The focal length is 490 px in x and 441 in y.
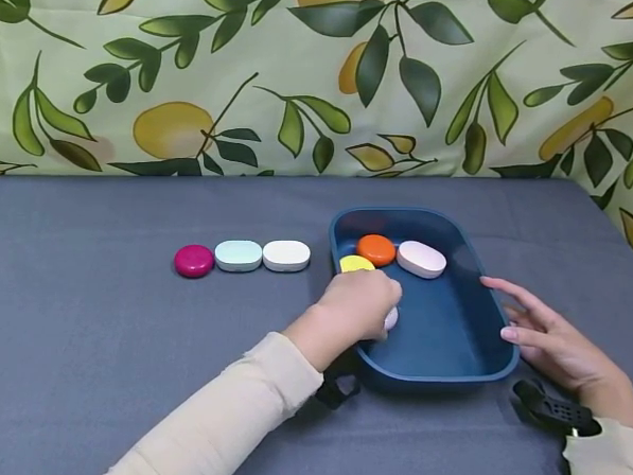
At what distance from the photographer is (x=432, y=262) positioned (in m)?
0.640

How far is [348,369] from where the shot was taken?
0.489 meters

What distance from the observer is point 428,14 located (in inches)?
22.42

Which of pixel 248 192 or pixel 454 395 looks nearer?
pixel 454 395

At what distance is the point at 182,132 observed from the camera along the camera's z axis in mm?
646

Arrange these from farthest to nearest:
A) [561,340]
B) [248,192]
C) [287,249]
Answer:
[248,192] → [287,249] → [561,340]

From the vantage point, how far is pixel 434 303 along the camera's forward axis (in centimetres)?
62.0

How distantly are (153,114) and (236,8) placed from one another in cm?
20.2

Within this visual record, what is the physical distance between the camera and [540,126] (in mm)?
697

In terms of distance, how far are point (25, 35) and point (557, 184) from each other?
790 millimetres

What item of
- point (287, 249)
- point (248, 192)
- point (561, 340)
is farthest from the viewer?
point (248, 192)

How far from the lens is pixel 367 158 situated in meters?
0.747

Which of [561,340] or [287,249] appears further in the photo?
[287,249]

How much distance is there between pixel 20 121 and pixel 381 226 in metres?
0.499

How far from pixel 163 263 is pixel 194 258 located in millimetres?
45

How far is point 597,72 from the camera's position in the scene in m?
0.626

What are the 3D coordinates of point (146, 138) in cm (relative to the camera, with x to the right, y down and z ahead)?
(-23.3, -15.1, 64.2)

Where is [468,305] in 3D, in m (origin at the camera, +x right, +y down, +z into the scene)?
(0.177, 0.086, 0.623)

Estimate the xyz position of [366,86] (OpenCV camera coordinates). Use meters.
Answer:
(0.065, -0.218, 0.634)

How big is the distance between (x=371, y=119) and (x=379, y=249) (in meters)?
0.204

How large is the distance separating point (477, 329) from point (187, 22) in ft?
1.626

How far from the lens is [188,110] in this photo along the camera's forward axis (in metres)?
0.612
